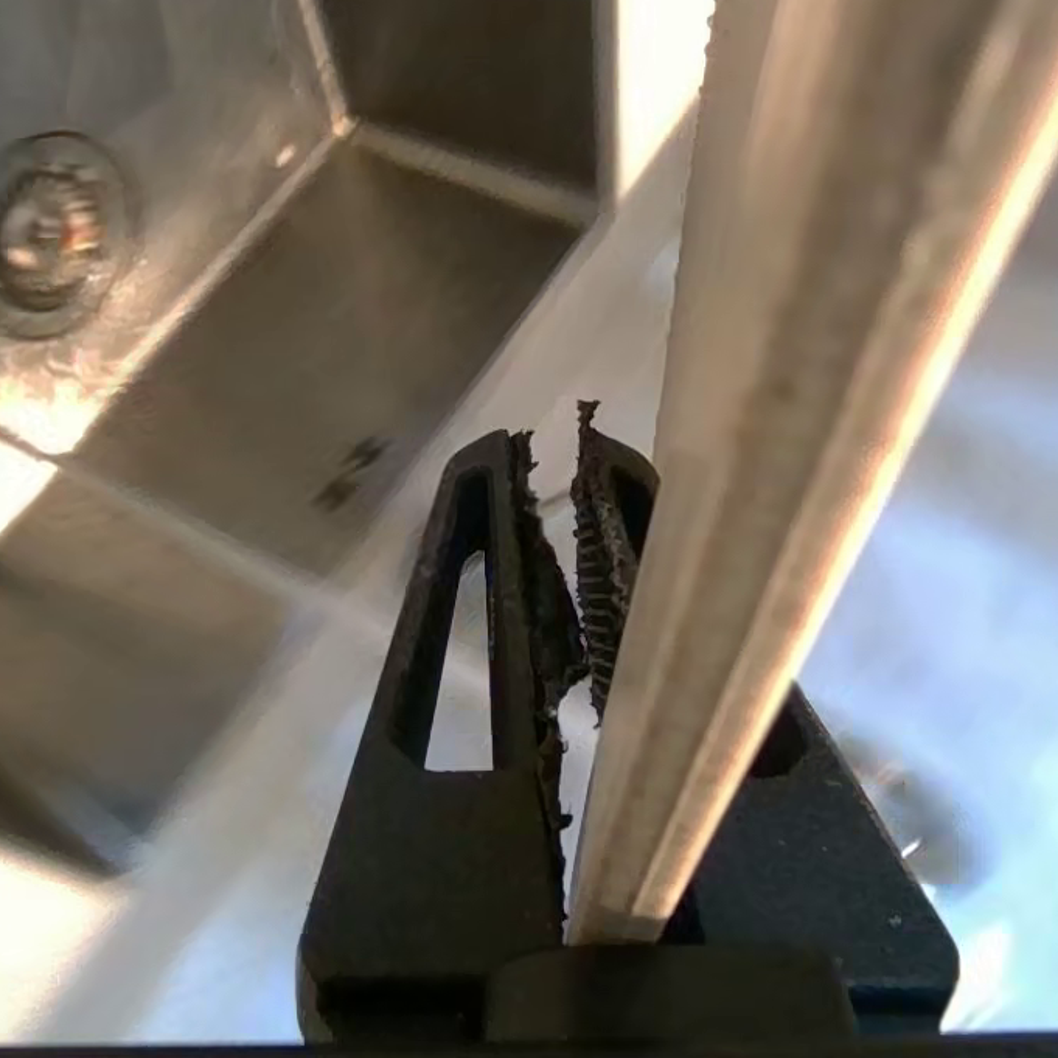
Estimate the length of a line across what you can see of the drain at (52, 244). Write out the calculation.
Physical span ≈ 11.1 cm
Edge pixels: (47, 335), (59, 134)
Span in pixels = √((59 − 47)² + (335 − 134)²) = 201 px
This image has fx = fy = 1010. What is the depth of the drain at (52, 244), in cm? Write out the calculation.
Depth = focal length × physical span ÷ span in pixels = 1010 × 11.1 ÷ 201 = 55.8 cm
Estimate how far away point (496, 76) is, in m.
0.620
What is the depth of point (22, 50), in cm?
48.8
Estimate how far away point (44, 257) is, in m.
0.551
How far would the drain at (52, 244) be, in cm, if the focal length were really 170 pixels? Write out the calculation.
Depth = focal length × physical span ÷ span in pixels = 170 × 11.1 ÷ 201 = 9.4 cm
